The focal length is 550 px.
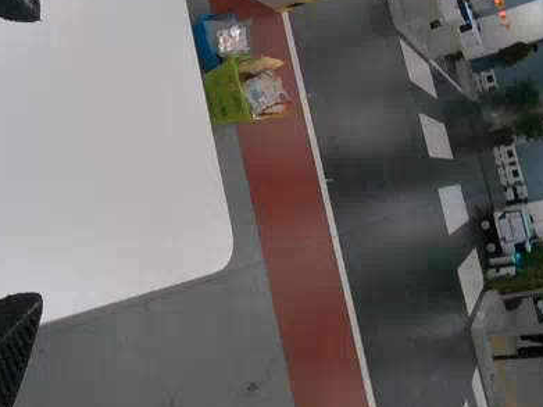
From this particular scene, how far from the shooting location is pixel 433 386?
14.604 ft

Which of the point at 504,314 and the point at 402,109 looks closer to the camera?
the point at 402,109

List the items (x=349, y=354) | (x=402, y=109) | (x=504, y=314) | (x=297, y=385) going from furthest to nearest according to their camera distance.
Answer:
(x=504, y=314) → (x=402, y=109) → (x=349, y=354) → (x=297, y=385)

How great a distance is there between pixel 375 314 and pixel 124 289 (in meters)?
3.344

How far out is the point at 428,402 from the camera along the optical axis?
4.210m

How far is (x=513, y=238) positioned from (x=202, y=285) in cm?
803.6

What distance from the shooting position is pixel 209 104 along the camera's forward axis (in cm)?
214.9

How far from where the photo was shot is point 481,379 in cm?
613.7

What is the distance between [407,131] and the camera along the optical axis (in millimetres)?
5770

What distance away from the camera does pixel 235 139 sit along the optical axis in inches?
93.36

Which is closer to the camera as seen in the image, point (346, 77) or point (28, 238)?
point (28, 238)

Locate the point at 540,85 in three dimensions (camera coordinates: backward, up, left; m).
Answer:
(-12.111, 2.643, -6.000)

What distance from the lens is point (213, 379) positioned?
1.910 metres

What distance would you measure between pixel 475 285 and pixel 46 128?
24.795 feet

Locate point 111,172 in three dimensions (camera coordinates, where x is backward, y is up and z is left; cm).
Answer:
(-41.4, 2.4, 12.2)

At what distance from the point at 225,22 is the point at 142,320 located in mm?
1223

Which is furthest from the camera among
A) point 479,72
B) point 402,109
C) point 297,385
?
point 479,72

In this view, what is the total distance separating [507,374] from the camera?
732.0 centimetres

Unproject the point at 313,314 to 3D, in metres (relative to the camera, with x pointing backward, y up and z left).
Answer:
(-2.750, -0.541, -0.202)

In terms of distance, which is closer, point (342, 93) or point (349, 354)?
point (349, 354)

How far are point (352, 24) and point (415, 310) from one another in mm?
2491

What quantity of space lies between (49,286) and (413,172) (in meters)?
5.398

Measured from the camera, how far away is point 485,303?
7.272 meters
